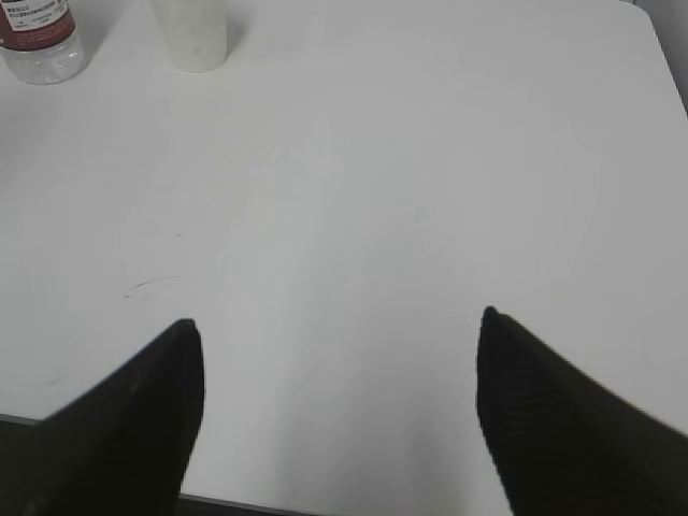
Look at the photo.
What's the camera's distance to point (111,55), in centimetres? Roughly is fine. around 49 centimetres
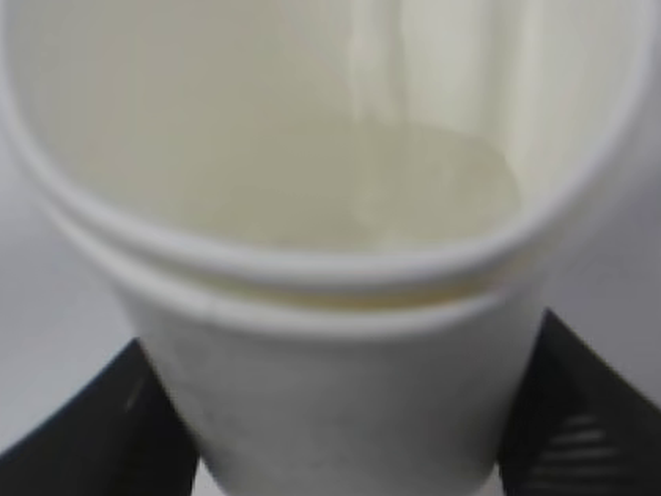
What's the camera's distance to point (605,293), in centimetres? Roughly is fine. around 19 centimetres
